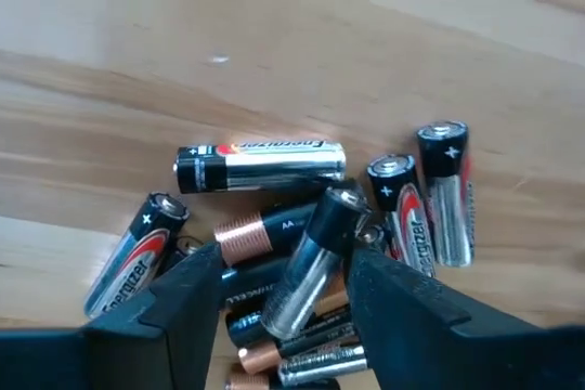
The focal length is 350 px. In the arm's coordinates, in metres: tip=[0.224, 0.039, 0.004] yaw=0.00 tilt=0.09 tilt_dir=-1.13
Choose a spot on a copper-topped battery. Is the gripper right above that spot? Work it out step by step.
Copper-topped battery: at (260, 233)
Going straight down, the gripper lands at: (287, 255)
Offset right in the picture ≈ -0.008 m
Offset up in the picture ≈ 0.005 m
Picture right, in the arm's axes = (cos(yaw), sin(yaw)) = (cos(0.00), sin(0.00)) = (1.000, 0.000)
Picture up, in the arm's axes = (-sin(yaw), cos(yaw)) = (0.000, 1.000)
Move = offset right × picture right + offset up × picture up = -0.008 × (1.000, 0.000) + 0.005 × (0.000, 1.000) = (-0.008, 0.005) m
Goal = tip + move = (0.224, 0.039) + (-0.008, 0.005) = (0.216, 0.044) m
Length of the move = √((-0.008)² + 0.005²) = 0.009 m
Lined up (within 0.02 m)? 0.009 < 0.02, so yes
